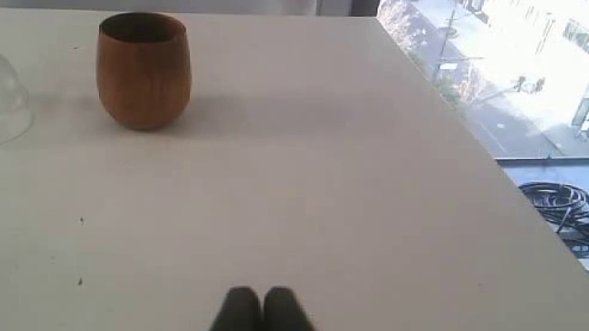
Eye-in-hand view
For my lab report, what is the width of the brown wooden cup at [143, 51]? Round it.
approx. 3 inches

